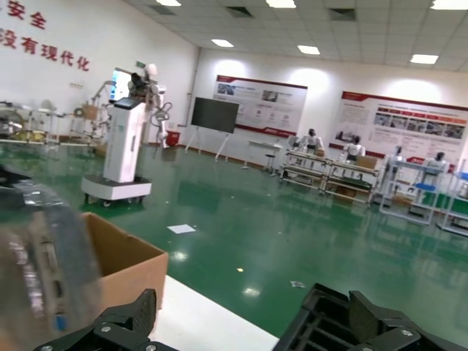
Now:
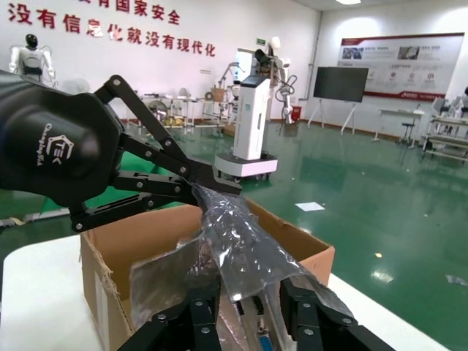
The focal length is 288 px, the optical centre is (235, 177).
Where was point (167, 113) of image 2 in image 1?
[23, 126]
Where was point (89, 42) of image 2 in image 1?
out of view
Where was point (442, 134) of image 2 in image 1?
[294, 165]
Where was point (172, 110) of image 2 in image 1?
[30, 123]
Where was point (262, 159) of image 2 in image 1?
[135, 181]
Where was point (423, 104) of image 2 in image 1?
[280, 140]
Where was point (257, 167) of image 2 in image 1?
[129, 190]
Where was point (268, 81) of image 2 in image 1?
[143, 105]
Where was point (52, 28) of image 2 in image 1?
out of view
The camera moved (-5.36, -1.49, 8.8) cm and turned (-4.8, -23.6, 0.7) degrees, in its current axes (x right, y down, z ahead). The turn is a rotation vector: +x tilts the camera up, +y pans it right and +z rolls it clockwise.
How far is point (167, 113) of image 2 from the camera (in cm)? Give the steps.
Match in image 1: (23, 126)
Lens distortion: small
Corrected for the turn = (23, 126) rotated by (4.8, 23.6, -0.7) degrees = (167, 113)
Parallax in x = 167 - 167 = 0 px, too small to triangulate
Depth by eye: about 595.1 cm
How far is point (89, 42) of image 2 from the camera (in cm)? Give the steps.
Match in image 1: out of view, so can't triangulate
Depth by eye: about 540.0 cm
